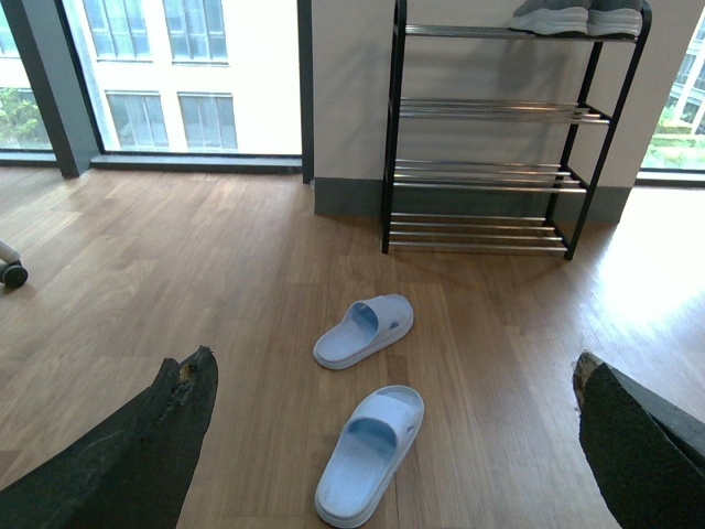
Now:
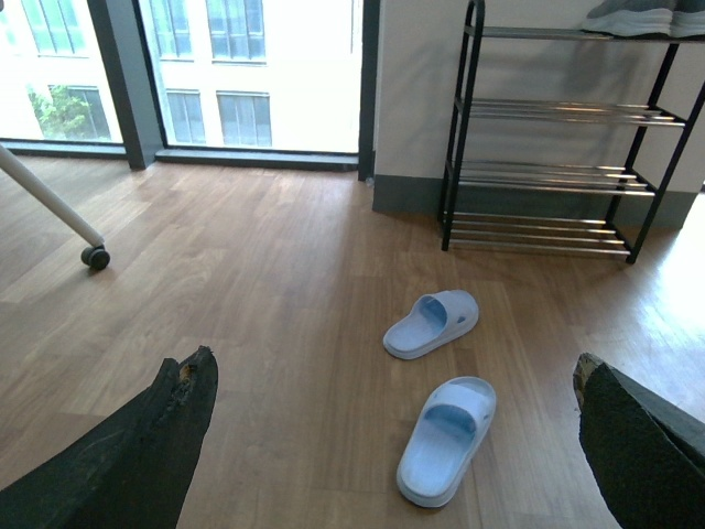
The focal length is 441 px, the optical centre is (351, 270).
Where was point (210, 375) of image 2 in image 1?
on the gripper
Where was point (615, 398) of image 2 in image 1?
on the gripper
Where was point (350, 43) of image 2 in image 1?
hidden
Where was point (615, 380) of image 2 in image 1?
on the gripper
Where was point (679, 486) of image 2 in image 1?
on the gripper
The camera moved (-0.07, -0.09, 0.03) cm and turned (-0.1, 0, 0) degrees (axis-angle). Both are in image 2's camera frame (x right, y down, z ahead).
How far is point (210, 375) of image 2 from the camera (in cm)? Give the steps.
Match in image 1: it moves with the camera, so can't triangulate
Depth by eye ~ 9.4 cm
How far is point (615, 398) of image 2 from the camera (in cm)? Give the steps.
Match in image 1: it moves with the camera, so can't triangulate
Depth by eye ~ 8.3 cm
